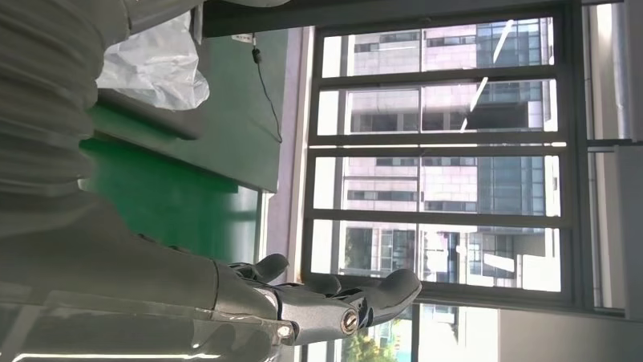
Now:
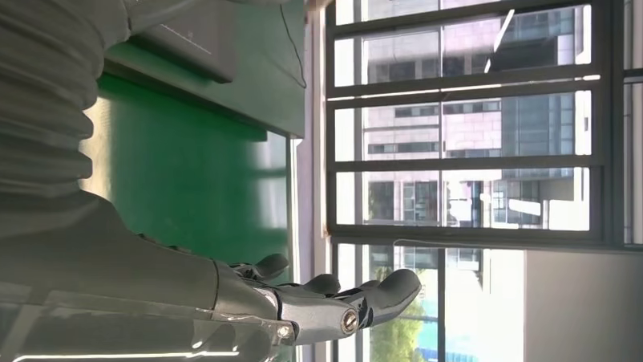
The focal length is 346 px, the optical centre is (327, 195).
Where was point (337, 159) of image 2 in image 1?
[316, 206]
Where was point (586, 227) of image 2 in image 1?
[557, 288]
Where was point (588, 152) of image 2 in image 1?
[557, 213]
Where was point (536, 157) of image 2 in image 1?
[510, 215]
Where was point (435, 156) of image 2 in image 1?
[413, 206]
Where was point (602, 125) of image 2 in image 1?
[570, 188]
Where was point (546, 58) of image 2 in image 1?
[518, 121]
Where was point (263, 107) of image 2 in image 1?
[233, 162]
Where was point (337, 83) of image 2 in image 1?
[320, 132]
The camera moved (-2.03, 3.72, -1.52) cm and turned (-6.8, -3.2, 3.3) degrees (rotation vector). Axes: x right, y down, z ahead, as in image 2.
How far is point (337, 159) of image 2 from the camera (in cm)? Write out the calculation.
In image 1: (316, 206)
Lens distortion: small
With the camera's turn undone = (316, 206) rotated by (6.8, 3.2, -3.3) degrees = (335, 165)
Parallax in y = 165 - 159 = 6 px, too small to triangulate
Depth: about 293.0 cm
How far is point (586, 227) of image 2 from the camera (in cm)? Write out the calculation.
In image 1: (557, 288)
Lens distortion: small
With the camera's turn undone = (557, 288) rotated by (6.8, 3.2, -3.3) degrees = (584, 234)
Parallax in y = 234 - 227 = 7 px, too small to triangulate
Depth: about 225.7 cm
